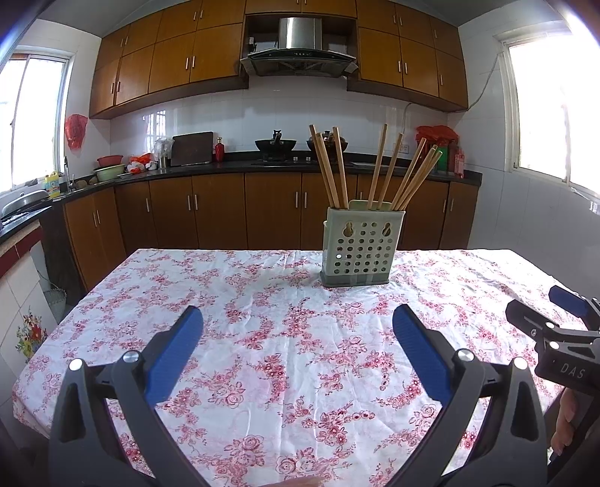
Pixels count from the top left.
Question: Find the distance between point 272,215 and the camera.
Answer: Around 1.55 m.

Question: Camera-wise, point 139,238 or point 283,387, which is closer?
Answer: Point 283,387.

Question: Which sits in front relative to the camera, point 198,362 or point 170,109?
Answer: Point 198,362.

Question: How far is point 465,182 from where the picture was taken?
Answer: Around 1.49 m.

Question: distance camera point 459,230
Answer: Around 1.65 m.

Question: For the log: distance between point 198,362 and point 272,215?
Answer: Around 1.36 m.

